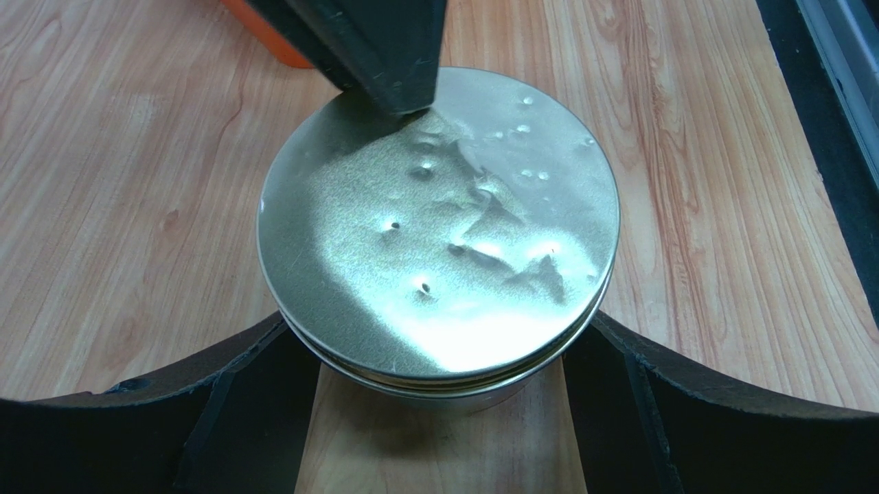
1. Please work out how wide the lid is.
3.1 inches wide.
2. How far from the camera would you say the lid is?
Its depth is about 3.8 inches.
